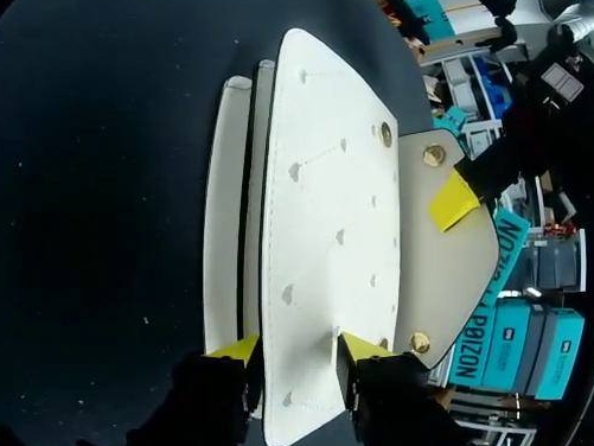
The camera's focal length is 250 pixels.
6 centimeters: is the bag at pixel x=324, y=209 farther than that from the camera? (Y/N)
Y
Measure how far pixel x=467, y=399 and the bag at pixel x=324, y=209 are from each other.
304.6 centimeters or so.
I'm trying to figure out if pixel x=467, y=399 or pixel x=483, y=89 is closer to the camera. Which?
I'd say pixel x=467, y=399.
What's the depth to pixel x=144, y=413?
It's 8.5 centimeters away.
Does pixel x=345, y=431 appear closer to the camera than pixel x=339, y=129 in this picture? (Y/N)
N
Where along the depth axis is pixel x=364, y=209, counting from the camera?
Looks like 13.9 centimeters.
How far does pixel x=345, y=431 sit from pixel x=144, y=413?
About 22.7 centimeters, straight-line.
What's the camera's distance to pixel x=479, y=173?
Roughly 12.5 centimeters.
